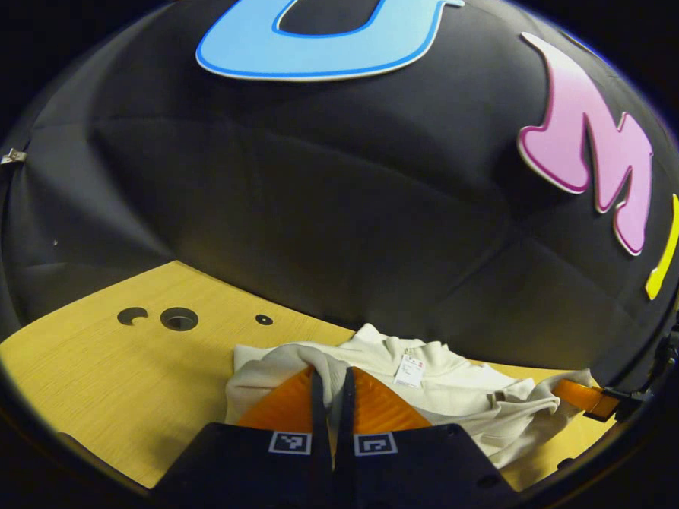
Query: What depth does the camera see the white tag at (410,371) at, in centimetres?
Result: I'd estimate 28.1 centimetres.
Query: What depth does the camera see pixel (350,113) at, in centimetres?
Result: I'd estimate 18.6 centimetres.
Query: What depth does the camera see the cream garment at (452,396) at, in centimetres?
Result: I'd estimate 24.4 centimetres.
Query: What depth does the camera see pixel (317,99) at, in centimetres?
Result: I'd estimate 18.2 centimetres.
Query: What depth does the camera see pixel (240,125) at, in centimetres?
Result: I'd estimate 20.8 centimetres.
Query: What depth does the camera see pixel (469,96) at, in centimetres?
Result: I'd estimate 15.0 centimetres.
